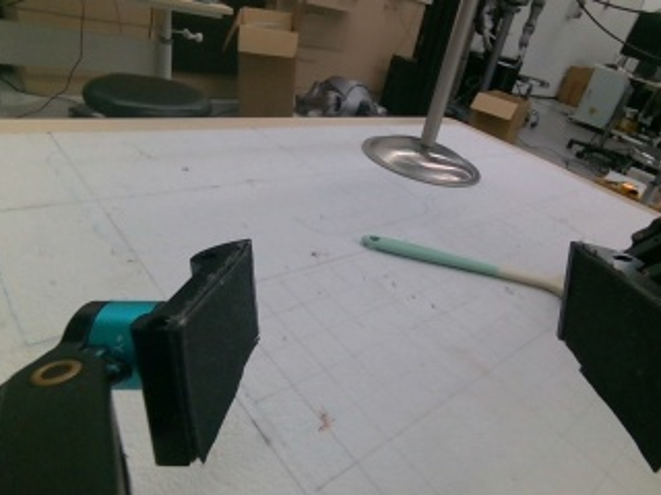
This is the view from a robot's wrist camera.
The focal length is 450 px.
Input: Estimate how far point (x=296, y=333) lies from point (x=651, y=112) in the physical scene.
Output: 3.884 m
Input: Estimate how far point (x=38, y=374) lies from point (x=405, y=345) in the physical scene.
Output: 0.210 m
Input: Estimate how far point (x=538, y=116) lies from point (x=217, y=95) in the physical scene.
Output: 2.622 m
